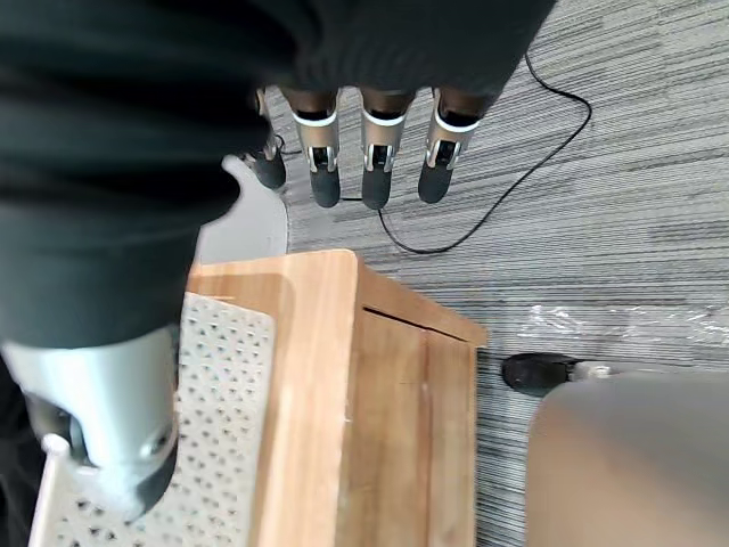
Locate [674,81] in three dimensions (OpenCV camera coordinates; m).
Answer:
(0.567, -0.365, 0.596)

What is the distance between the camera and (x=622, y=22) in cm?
65.9

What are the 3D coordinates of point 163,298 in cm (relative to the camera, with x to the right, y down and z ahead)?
(-3.4, 0.2, 6.0)

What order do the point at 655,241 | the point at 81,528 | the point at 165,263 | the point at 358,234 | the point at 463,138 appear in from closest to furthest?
the point at 165,263, the point at 463,138, the point at 81,528, the point at 655,241, the point at 358,234

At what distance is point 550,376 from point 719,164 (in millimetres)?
439

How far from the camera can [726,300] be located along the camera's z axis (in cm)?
50.9

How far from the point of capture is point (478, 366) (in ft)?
2.187

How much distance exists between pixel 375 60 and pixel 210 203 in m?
0.039

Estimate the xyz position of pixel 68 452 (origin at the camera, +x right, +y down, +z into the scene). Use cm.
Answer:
(-5.7, 3.3, 6.8)

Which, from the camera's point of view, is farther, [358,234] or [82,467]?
[358,234]

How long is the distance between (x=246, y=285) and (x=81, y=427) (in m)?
0.274

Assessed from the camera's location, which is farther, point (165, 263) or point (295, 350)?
point (295, 350)

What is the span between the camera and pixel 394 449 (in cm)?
33.2

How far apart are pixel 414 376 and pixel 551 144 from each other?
22.98 inches

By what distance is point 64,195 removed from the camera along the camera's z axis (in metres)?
0.044

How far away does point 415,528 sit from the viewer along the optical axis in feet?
1.158

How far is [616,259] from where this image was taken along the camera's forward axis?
591 millimetres

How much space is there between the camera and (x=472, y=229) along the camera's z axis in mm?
728

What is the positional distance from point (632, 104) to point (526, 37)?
2.588 feet

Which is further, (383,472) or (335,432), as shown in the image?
(383,472)

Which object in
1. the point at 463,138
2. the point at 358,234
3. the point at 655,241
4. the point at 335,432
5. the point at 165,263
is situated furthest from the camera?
the point at 358,234

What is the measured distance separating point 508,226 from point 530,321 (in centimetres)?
19.5

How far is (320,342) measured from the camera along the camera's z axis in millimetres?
279
